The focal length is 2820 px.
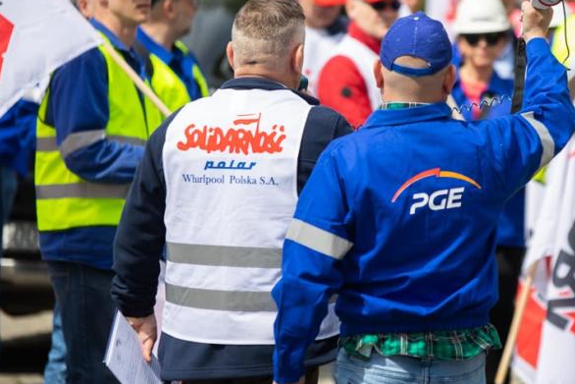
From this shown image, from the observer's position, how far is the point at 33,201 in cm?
1544

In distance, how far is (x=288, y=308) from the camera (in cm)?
789

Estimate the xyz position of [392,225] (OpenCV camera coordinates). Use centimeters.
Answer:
(30, 9, 796)

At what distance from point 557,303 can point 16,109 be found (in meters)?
3.00

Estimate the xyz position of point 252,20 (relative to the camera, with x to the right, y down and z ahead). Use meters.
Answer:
(-0.11, -0.53, 8.66)

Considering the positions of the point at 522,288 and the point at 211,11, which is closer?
the point at 522,288

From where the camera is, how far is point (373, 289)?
806 cm

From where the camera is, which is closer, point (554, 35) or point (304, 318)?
point (304, 318)

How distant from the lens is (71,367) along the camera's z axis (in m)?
10.4

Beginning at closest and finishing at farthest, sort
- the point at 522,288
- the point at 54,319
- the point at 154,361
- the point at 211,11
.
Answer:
the point at 154,361 < the point at 54,319 < the point at 522,288 < the point at 211,11

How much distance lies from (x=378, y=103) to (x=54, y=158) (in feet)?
9.67

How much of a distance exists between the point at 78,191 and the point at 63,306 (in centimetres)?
45

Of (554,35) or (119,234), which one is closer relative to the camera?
(119,234)

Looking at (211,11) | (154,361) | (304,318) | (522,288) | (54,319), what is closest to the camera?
(304,318)

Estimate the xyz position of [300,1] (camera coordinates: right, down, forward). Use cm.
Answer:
(7, -108, 1596)

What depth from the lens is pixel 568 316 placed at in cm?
1275

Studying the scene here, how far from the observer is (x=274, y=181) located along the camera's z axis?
844cm

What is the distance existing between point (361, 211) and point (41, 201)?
9.88 ft

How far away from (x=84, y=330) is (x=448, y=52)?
262cm

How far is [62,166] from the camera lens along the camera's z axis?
10655mm

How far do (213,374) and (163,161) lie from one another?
0.69 metres

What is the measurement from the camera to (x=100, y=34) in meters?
10.8

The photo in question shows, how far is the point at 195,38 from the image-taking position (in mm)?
16355
